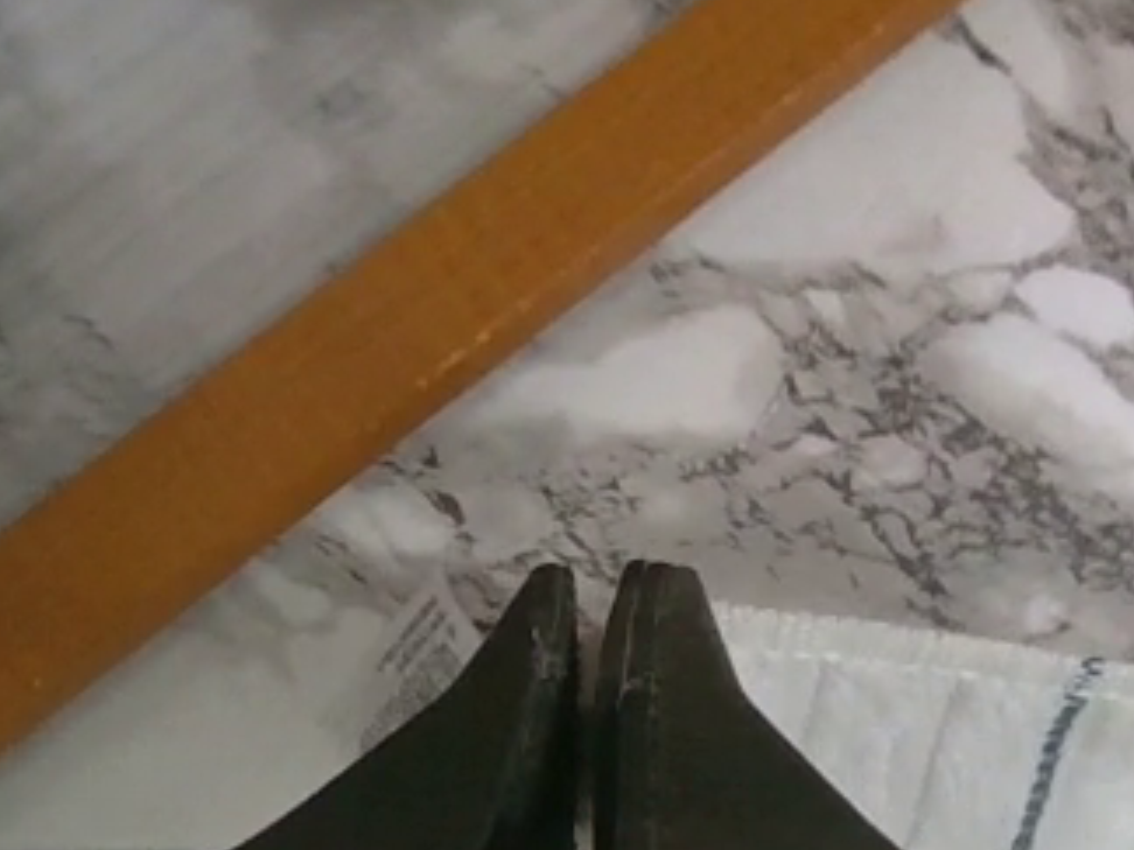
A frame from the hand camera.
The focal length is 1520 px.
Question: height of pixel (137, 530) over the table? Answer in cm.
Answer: ~2.0 cm

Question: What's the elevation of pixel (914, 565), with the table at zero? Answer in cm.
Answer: ~0.0 cm

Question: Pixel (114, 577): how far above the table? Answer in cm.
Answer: ~2.0 cm

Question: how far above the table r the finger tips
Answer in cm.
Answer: ~5.3 cm

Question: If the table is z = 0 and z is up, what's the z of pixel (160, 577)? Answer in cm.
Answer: ~2.0 cm

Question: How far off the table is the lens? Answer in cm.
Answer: ~20.4 cm

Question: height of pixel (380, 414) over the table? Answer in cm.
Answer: ~2.0 cm

